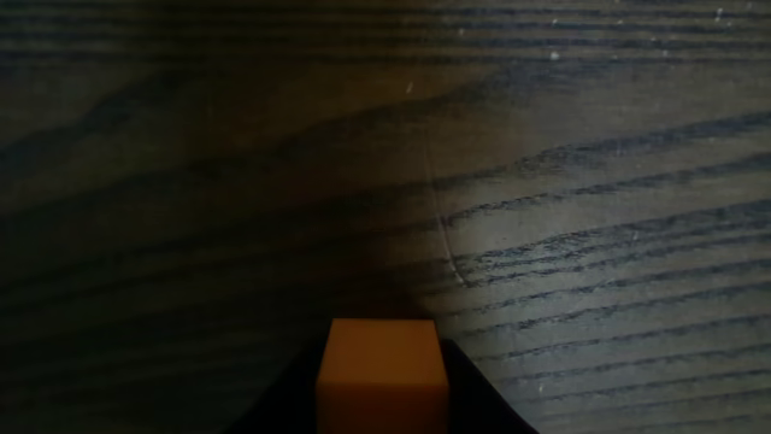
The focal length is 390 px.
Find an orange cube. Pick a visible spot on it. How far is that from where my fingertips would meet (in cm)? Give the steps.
Where the fingertips would meet: at (377, 362), depth ≈ 9.6 cm
Orange cube: at (381, 383), depth ≈ 7.6 cm
Forward = object depth - fingertip depth = 7.6 - 9.6 = -2.0 cm
Right of the fingertips ≈ 0.1 cm
Down from the fingertips ≈ -0.3 cm
Straight-line distance = √(forward² + right² + down²) = √((-2.0)² + 0.1² + (-0.3)²) = 2.0 cm
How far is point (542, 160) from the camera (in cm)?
9.2
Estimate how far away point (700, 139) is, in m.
0.092
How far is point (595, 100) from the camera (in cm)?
8.9
